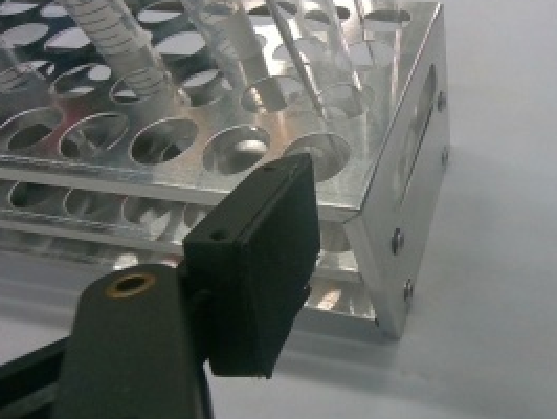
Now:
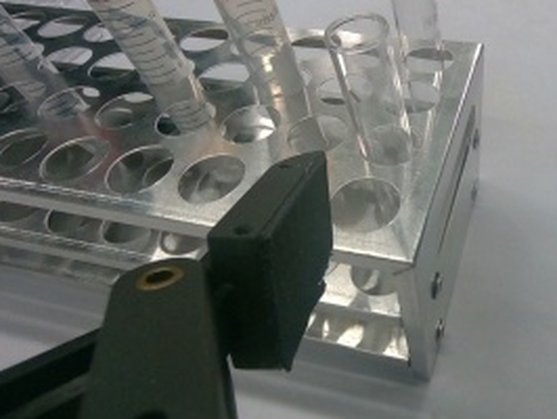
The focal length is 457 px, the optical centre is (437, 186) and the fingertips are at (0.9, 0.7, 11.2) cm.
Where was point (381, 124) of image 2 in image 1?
[332, 79]
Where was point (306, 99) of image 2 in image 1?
[262, 62]
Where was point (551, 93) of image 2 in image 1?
[524, 59]
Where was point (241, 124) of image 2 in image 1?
[197, 88]
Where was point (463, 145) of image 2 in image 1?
[426, 105]
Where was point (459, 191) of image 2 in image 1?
[422, 150]
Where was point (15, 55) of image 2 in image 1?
out of view
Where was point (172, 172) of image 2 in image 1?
[126, 136]
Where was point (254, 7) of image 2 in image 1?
out of view
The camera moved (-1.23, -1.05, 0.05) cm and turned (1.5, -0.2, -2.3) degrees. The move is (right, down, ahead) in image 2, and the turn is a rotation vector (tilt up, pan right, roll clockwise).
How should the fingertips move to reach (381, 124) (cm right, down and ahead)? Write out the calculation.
In image 1: (332, 79)
Lens distortion: small
With the camera's turn undone = (332, 79) rotated by (-1.5, 0.2, 2.3) degrees = (338, 88)
Shift in x = 338 - 381 = -43 px
Pixels from centre = 338 - 437 = -99 px
Depth = (focal length * move right - pixels from centre * move ahead) / shift = (457 * (-1.23) - (-99) * 0.05) / (-43) = (-562.11 - (-4.95)) / (-43) = -557.16 / (-43) = 13.0 cm
Right of the camera = (x - centre x) * depth / focal length = (381 - 437) * 13.0 / 457 = -1.6 cm
Down from the camera = (y - centre y) * depth / focal length = (124 - 186) * 13.0 / 457 = -1.8 cm
From the fingertips = (right, down, depth) - fingertips = (-1.6, -1.8, 13.0) - (0.9, 0.7, 11.2) = (-2.5, -2.5, 1.8) cm
Between the fingers? no
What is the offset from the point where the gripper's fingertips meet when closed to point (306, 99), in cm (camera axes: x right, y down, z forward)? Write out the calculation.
In image 1: (262, 62)
Lens distortion: small
With the camera's turn undone = (262, 62) rotated by (-1.5, 0.2, 2.3) degrees = (270, 68)
Shift in x = 270 - 306 = -36 px
Pixels from centre = 270 - 437 = -167 px
Depth = (focal length * move right - pixels from centre * move ahead) / shift = (457 * (-1.23) - (-167) * 0.05) / (-36) = (-562.11 - (-8.35)) / (-36) = -553.76 / (-36) = 15.4 cm
Right of the camera = (x - centre x) * depth / focal length = (306 - 437) * 15.4 / 457 = -4.4 cm
Down from the camera = (y - centre y) * depth / focal length = (99 - 186) * 15.4 / 457 = -2.9 cm
From the fingertips = (right, down, depth) - fingertips = (-4.4, -2.9, 15.4) - (0.9, 0.7, 11.2) = (-5.3, -3.6, 4.2) cm
Between the fingers? no
